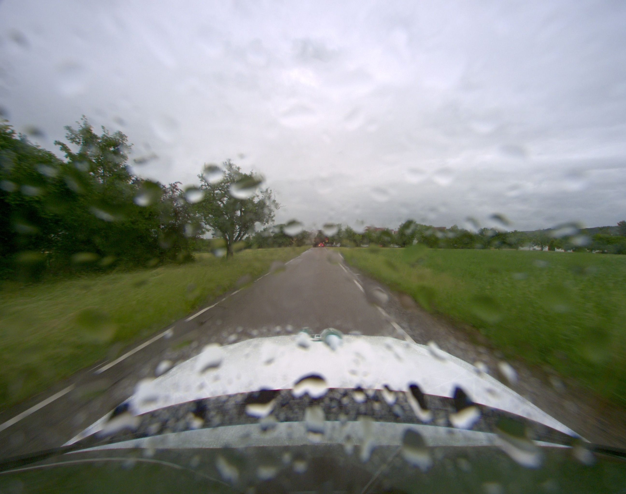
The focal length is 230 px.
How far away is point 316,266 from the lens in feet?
53.2

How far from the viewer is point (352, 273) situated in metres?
12.4

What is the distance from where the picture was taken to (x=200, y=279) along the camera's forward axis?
6.67 metres

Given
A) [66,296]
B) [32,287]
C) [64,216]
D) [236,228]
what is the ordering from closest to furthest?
[66,296] < [32,287] < [64,216] < [236,228]

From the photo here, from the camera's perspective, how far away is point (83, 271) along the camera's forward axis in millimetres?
11897

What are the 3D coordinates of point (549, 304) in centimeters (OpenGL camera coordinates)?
(411, -103, -414)

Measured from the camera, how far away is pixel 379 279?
9673mm

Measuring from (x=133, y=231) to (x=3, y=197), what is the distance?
21.4 feet

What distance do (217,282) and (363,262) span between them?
9392mm

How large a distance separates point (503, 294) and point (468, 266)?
7.03 meters

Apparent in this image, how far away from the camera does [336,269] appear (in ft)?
45.2

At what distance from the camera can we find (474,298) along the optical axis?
5.00 metres

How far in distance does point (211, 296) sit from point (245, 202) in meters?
10.4

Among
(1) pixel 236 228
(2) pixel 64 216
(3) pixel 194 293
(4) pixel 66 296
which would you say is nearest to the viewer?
(3) pixel 194 293

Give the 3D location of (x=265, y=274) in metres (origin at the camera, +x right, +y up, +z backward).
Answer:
(-2.68, -1.49, -12.20)

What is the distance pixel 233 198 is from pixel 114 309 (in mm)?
14342

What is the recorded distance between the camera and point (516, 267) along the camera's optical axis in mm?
10194

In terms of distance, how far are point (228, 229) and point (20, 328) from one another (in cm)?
1522

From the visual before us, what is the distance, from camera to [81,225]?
37.2 ft

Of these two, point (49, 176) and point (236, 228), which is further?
point (236, 228)

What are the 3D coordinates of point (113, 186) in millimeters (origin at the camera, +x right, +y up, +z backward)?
(-11804, 3367, -13550)

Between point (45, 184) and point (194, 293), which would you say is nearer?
point (194, 293)

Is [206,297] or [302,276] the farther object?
[302,276]
